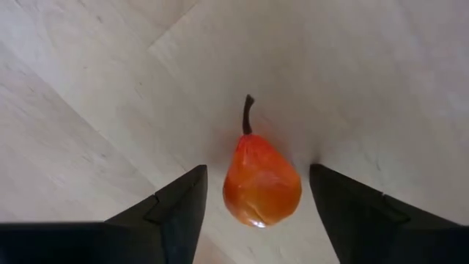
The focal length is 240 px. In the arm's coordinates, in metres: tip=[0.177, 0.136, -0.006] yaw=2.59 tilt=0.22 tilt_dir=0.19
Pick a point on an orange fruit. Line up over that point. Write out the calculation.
Orange fruit: pixel (262, 182)
Going straight down, the gripper lands at: (258, 173)
Offset right in the image ~ 0.003 m
Offset up in the image ~ 0.012 m (measured parallel to the ground, though from here the point appears below the landing spot)
Image right, in the arm's axes = (cos(yaw), sin(yaw)) = (cos(2.59), sin(2.59)) = (-0.852, 0.524)
Image up, in the arm's axes = (-sin(yaw), cos(yaw)) = (-0.524, -0.852)
Move = offset right * image right + offset up * image up = 0.003 * (-0.852, 0.524) + 0.012 * (-0.524, -0.852) = (-0.009, -0.009) m
Target = tip + move = (0.177, 0.136) + (-0.009, -0.009) = (0.168, 0.127) m
Length of the move = sqrt((-0.009)**2 + (-0.009)**2) = 0.013 m
Lined up before moving (within 0.02 m)? 0.013 < 0.02, so yes
